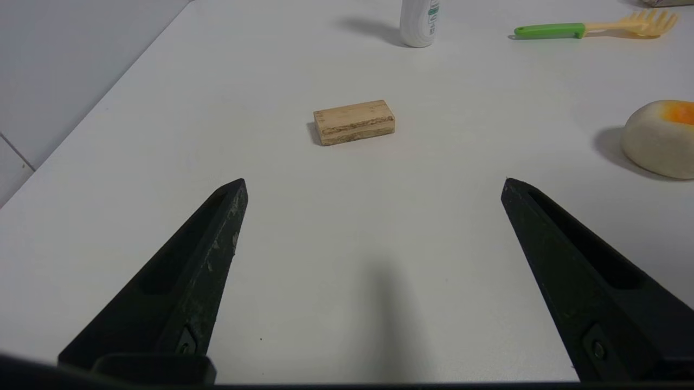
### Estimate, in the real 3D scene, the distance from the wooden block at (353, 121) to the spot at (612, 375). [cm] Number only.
27

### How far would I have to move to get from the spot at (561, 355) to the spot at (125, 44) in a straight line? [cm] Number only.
57

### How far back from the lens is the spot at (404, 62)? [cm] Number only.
43

